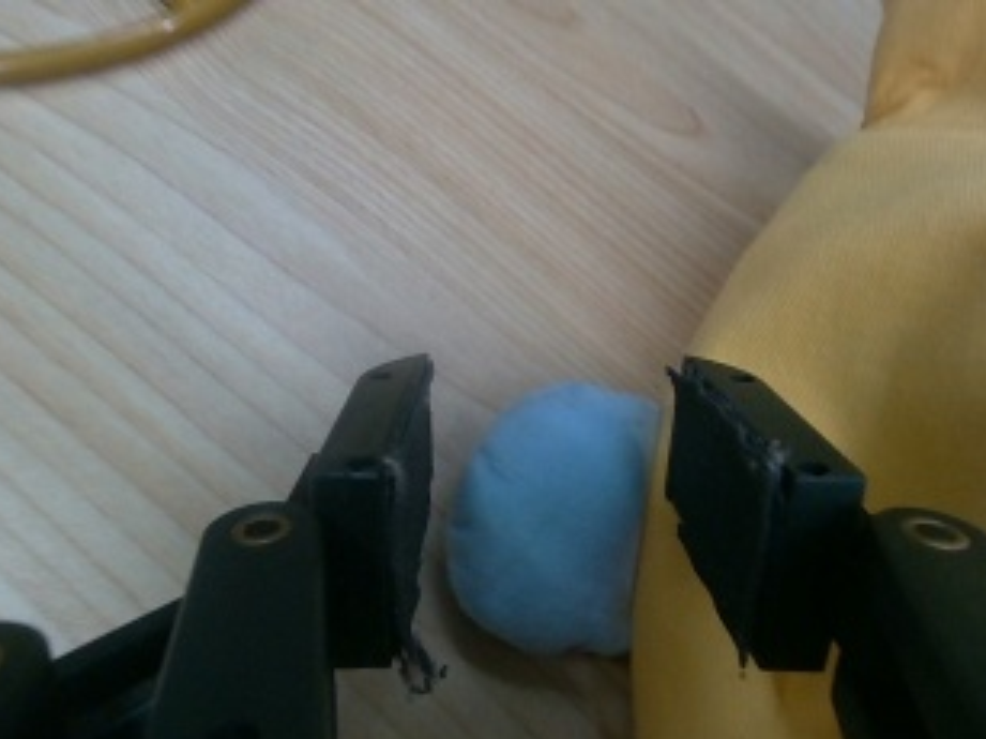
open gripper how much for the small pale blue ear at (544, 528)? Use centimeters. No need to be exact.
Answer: ~3 centimeters
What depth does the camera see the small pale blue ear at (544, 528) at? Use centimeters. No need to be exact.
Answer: ~10 centimeters
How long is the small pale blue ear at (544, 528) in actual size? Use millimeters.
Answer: ~42 millimeters
